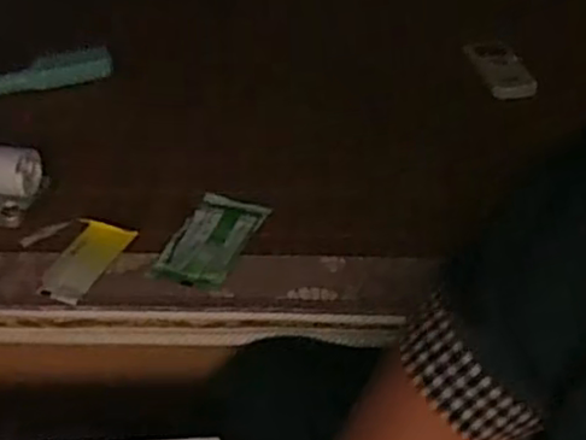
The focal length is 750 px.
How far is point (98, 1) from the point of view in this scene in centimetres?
80.4

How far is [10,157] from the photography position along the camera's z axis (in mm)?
709

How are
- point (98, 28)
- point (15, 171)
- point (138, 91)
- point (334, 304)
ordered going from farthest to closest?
point (138, 91) > point (98, 28) > point (15, 171) > point (334, 304)

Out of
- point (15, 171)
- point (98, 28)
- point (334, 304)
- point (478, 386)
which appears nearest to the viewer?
point (478, 386)

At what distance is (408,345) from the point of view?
0.339m

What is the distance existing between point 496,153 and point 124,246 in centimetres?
45.0

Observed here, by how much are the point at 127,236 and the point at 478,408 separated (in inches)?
16.28

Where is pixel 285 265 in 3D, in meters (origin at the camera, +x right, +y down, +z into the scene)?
(-0.006, 0.039, 0.640)

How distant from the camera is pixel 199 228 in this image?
2.224ft

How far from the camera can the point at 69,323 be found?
2.088ft

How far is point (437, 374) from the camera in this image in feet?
1.066

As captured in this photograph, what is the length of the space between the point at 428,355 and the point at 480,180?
1.957ft

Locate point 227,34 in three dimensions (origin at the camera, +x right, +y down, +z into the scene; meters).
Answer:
(-0.076, -0.215, 0.861)

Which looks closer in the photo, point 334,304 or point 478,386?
point 478,386

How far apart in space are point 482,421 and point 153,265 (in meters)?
0.383

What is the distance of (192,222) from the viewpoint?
685 mm

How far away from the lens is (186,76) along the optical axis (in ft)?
3.045

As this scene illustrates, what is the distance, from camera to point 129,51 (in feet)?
2.931

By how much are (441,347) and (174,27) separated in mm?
622

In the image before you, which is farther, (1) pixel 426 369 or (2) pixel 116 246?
(2) pixel 116 246

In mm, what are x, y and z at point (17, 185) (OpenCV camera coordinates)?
(-252, -33, 708)

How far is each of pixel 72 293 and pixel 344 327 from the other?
223 mm

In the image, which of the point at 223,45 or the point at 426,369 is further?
the point at 223,45
